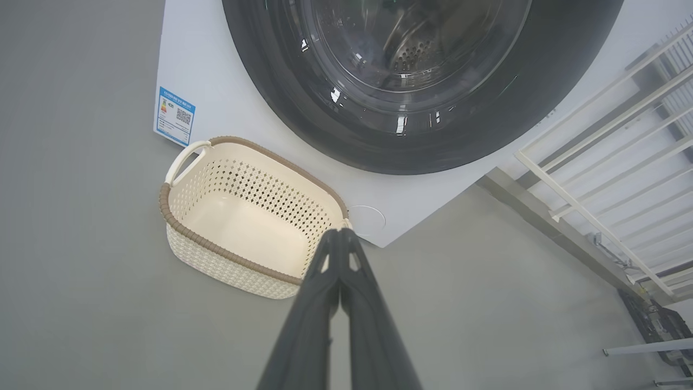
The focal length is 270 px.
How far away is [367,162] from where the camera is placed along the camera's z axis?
1.443 ft

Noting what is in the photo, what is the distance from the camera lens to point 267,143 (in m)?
0.49

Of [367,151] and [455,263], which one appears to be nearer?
[367,151]

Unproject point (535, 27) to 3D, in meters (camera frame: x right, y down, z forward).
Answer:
(0.228, -0.195, 0.310)

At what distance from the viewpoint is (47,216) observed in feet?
1.15

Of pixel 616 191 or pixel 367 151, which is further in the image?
pixel 616 191

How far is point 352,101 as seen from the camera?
16.30 inches

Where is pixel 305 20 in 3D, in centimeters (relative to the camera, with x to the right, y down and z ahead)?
(-5.6, -23.6, 36.7)

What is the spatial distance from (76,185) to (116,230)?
97 mm

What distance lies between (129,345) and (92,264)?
12.4 cm

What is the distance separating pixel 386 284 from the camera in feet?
2.03

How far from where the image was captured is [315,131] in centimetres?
41.8

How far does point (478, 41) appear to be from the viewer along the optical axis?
35.6 cm

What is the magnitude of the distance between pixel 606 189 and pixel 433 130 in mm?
1352

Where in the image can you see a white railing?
(595, 162)

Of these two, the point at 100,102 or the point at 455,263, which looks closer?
the point at 100,102

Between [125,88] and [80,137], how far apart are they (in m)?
0.16

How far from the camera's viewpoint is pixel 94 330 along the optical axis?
31.2 centimetres
